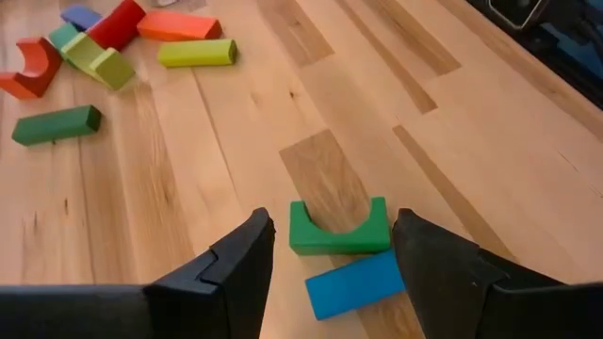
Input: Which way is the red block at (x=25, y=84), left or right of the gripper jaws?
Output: Left
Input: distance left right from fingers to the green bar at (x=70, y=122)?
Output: Left 22.7 centimetres
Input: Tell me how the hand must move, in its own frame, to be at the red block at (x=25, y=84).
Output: Left 29.3 centimetres, up 3.5 centimetres and forward 22.0 centimetres
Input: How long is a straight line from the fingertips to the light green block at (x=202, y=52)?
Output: 25.7 centimetres
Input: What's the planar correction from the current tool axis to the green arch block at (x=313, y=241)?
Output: Left 0.5 centimetres and down 4.6 centimetres
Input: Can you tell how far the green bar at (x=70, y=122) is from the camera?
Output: 27.8 centimetres
